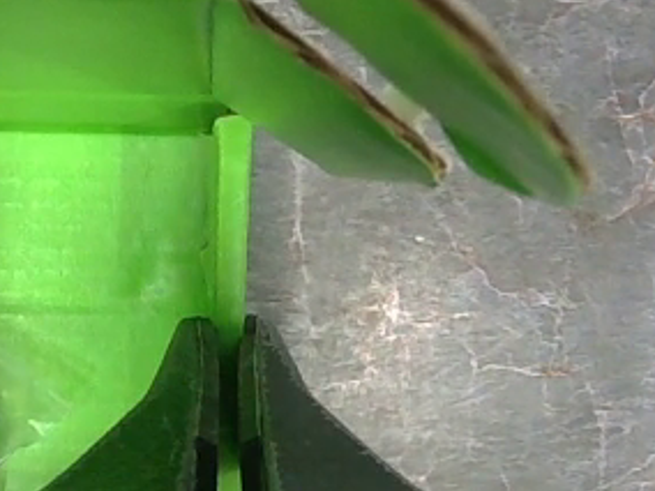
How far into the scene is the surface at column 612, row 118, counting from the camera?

The camera is 170 millimetres from the surface at column 612, row 118.

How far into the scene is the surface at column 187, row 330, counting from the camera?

The camera is 142 millimetres from the surface at column 187, row 330.

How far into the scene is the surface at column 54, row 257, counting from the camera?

The camera is 157 millimetres from the surface at column 54, row 257.

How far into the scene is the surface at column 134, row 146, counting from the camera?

The camera is 156 millimetres from the surface at column 134, row 146.

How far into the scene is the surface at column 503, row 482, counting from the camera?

The camera is 175 millimetres from the surface at column 503, row 482.

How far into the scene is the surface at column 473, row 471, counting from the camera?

The camera is 174 millimetres from the surface at column 473, row 471.

